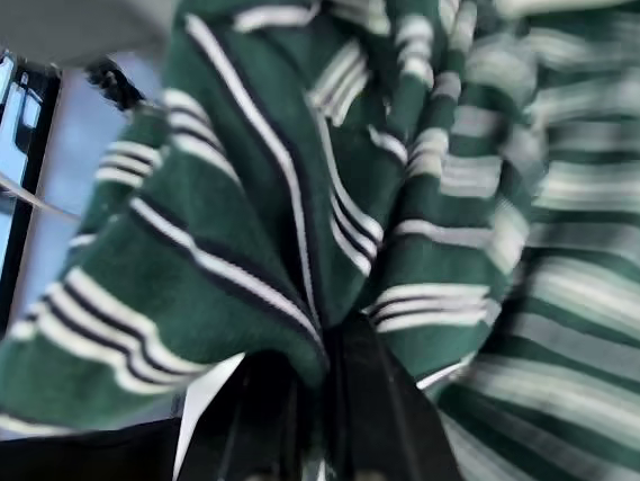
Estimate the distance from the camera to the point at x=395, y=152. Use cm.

9.2cm

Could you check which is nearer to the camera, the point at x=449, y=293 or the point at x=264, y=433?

the point at x=264, y=433

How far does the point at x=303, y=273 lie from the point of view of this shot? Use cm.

7.2cm

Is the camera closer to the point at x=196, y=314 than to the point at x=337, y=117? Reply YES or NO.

YES

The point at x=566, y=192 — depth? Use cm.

13.3cm

